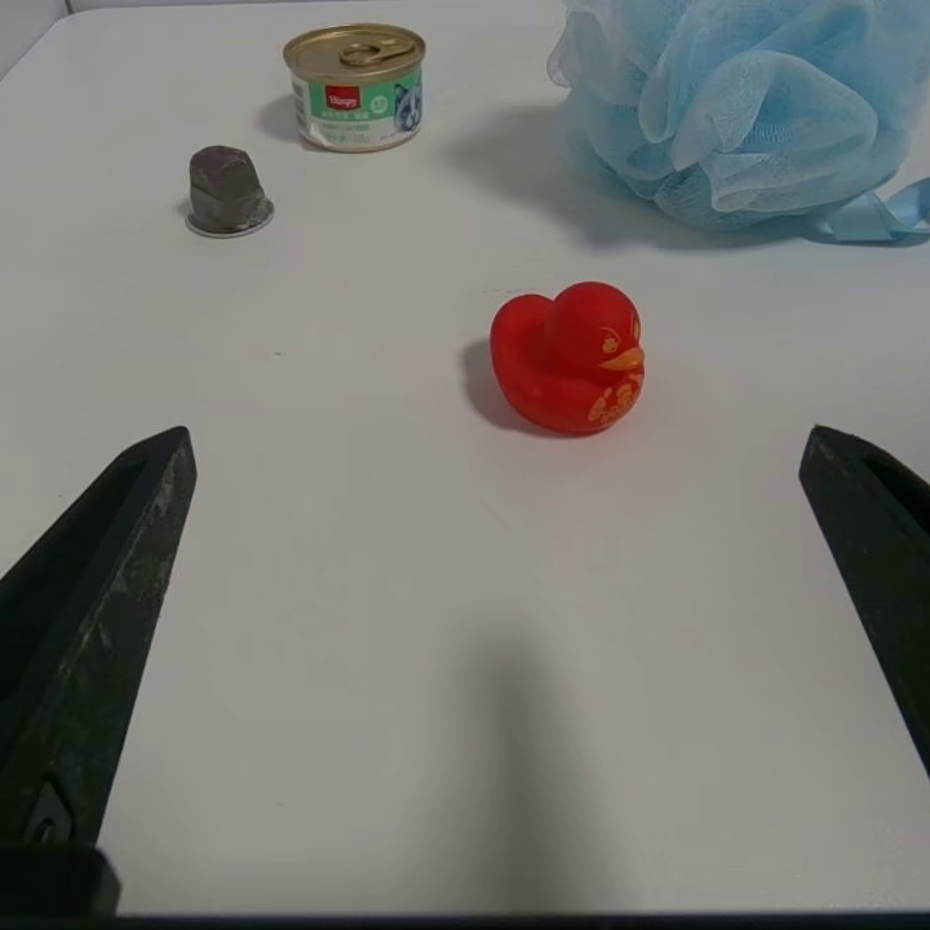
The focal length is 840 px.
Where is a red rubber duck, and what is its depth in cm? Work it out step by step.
Pixel: (565, 346)
Endpoints: (497, 377), (639, 346)
Apparent size = sqrt((639 - 497)^2 + (377 - 346)^2) = 145 px
Physical size ≈ 4.3 cm
Distance = focal length * physical size / apparent size = 840 * 4.3 / 145 = 24.9 cm
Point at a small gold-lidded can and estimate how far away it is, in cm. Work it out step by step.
Pixel: (353, 62)
Endpoints: (292, 87), (421, 87)
Apparent size = 421 - 292 = 129 px
Physical size ≈ 5.9 cm
Distance = focal length * physical size / apparent size = 840 * 5.9 / 129 = 38.4 cm
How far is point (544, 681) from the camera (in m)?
0.20
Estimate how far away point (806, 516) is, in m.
0.23
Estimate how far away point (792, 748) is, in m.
0.18
